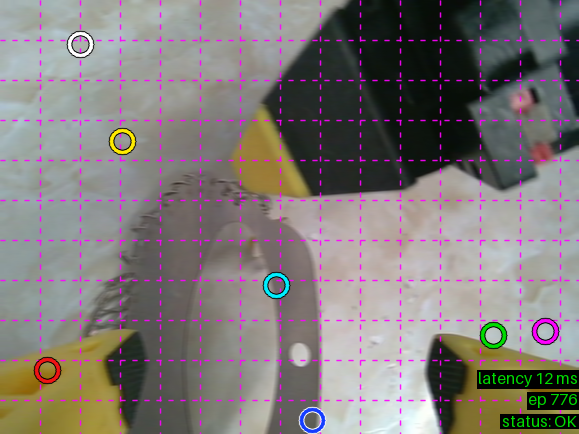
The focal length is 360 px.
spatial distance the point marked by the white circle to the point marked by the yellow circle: 4 in
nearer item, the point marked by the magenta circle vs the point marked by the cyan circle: the point marked by the cyan circle
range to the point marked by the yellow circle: 10 in
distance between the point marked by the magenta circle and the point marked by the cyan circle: 8 in
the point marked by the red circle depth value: 3 in
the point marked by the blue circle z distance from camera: 5 in
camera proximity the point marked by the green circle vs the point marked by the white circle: the point marked by the green circle
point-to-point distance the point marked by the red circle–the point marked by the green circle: 10 in
